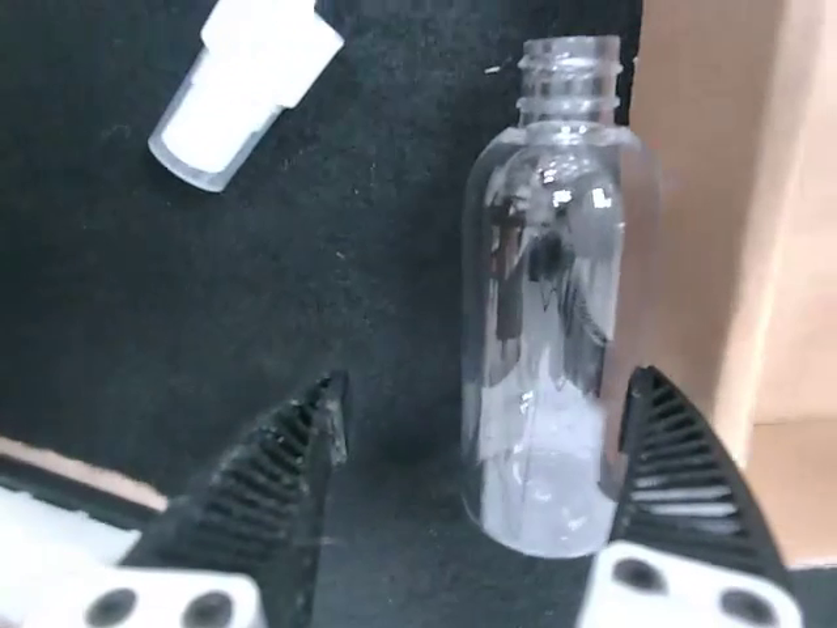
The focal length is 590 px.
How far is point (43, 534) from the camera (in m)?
0.160
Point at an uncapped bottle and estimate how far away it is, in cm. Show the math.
Location: (556, 301)
Edge pixels: (559, 556), (562, 40)
Size in the image = √((562 − 559)² + (556 − 40)²) = 516 px
Real size ≈ 11.1 cm
Depth = focal length × real size ÷ size in the image = 590 × 11.1 ÷ 516 = 12.7 cm
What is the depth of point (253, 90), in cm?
12.4
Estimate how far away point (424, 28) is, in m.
0.127
